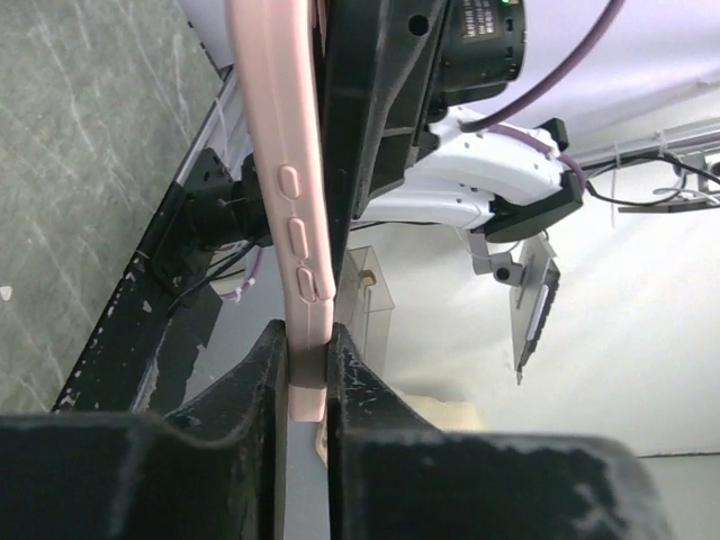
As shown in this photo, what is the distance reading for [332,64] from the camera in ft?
0.440

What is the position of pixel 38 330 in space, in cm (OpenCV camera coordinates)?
(-23.0, 4.3, 33.2)

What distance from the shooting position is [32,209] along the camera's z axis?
0.344 meters

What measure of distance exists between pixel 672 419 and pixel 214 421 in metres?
2.066

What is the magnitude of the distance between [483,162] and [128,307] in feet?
1.090

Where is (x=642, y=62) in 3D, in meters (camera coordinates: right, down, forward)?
(0.396, -0.291, 0.700)

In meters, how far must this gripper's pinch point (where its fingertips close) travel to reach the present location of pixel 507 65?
0.215

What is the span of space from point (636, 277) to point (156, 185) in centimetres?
116.7

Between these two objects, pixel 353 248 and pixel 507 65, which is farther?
pixel 353 248

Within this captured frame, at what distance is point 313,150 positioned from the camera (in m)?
0.089

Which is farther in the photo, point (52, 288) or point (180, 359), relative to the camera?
point (180, 359)

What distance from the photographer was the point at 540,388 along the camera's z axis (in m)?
1.678

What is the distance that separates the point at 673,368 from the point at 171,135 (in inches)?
62.39

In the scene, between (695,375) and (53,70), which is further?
(695,375)

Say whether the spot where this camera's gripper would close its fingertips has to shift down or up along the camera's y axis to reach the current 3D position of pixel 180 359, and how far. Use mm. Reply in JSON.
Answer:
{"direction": "down", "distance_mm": 68}

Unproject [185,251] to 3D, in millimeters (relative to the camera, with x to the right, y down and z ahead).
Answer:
(-181, -19, 491)

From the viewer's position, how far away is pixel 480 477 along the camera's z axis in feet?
0.107

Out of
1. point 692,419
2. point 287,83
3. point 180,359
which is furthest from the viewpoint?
point 692,419

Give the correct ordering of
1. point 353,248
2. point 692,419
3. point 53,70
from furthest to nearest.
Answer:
point 692,419, point 353,248, point 53,70

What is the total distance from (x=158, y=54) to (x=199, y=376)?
1.163ft

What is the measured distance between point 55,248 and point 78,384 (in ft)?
0.345

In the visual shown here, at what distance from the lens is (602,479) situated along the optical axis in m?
0.033

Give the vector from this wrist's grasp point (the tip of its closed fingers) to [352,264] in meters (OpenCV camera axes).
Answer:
(-0.002, -0.028, 0.831)

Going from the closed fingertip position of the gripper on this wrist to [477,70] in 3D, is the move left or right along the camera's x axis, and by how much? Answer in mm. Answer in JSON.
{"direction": "right", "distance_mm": 82}

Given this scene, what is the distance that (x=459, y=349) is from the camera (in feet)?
5.040

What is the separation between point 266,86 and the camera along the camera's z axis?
3.16 inches

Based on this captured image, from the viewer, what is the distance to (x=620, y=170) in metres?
0.766
